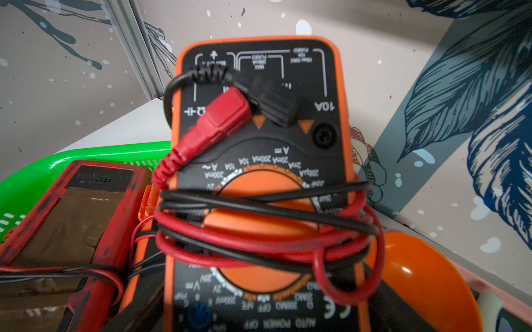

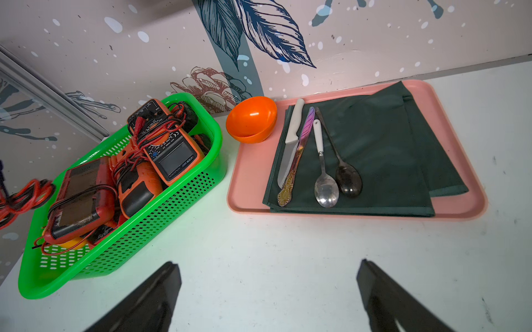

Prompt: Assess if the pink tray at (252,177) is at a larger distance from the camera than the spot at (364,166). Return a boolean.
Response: true

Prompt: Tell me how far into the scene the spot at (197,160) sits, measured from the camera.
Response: 13.1 in

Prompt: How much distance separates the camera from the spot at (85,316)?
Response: 12.8 in

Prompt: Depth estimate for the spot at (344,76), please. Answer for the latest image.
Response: 17.8 in

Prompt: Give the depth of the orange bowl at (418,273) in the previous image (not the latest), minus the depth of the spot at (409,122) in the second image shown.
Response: -3.6 in

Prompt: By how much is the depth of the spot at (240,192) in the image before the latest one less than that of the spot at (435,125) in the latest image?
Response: 9.8 in

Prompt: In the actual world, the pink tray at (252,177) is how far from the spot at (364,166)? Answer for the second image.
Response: 7.9 in

